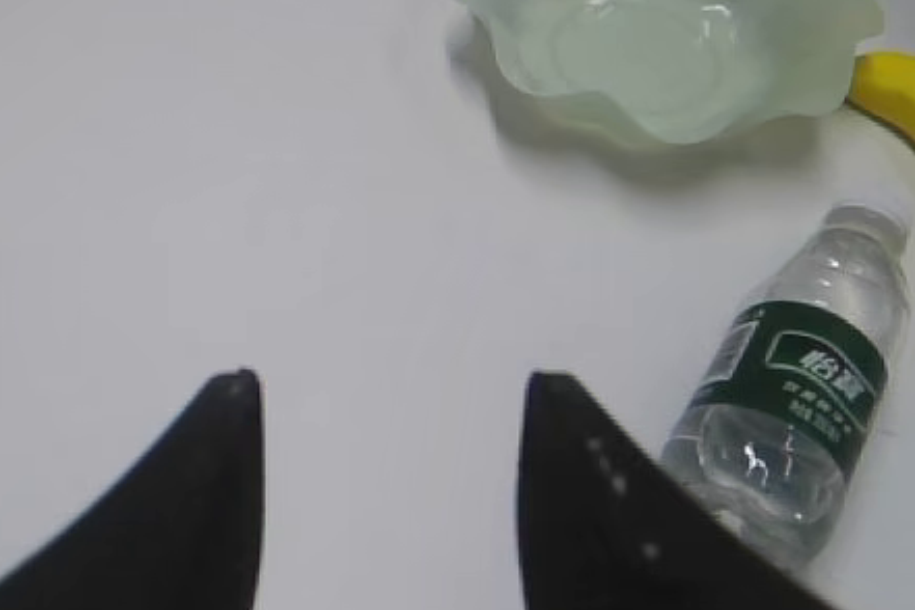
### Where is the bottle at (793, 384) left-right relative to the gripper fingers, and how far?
13.8 cm to the right, more or less.

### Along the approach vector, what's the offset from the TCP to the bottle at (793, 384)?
About 19.5 cm.

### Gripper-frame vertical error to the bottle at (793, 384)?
The gripper should go 11.3 cm down.

